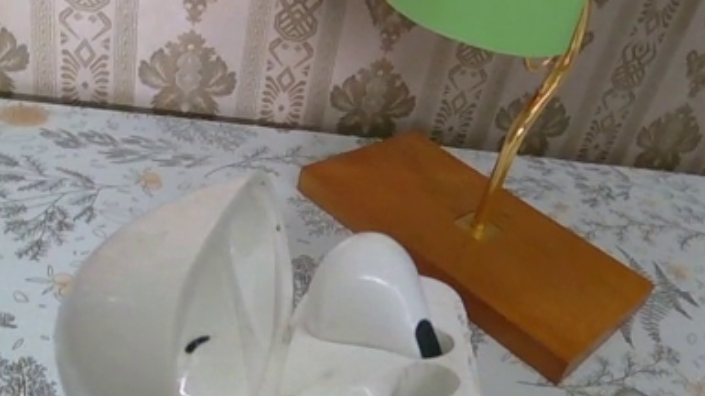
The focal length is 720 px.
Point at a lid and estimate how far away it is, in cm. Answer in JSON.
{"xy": [173, 316], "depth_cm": 5.9}
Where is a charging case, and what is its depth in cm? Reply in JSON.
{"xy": [196, 384], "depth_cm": 6.2}
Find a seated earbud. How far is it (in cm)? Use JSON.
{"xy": [363, 301], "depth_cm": 7.6}
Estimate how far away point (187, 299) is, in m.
0.06
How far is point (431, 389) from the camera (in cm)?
7.0
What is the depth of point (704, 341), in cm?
45.4
